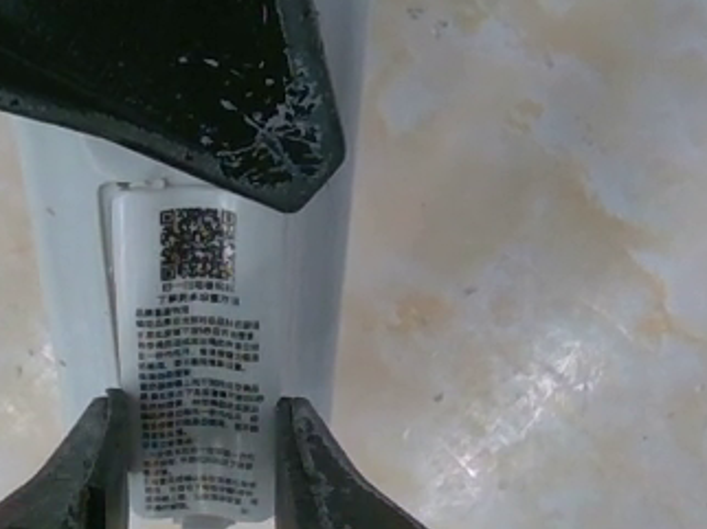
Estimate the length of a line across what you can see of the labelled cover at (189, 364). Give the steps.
Actual span: about 2.5 cm
Edge pixels: (117, 363), (279, 367)
Span in pixels = sqrt((279 - 117)^2 + (367 - 363)^2) = 162 px
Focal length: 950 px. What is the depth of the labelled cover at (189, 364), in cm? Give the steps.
Depth = focal length * actual span / span in pixels = 950 * 2.5 / 162 = 14.7 cm
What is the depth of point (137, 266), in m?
0.140
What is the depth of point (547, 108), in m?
0.239
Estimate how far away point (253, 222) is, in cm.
13.8
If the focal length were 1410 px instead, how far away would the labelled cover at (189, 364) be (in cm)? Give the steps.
Depth = focal length * actual span / span in pixels = 1410 * 2.5 / 162 = 21.8 cm
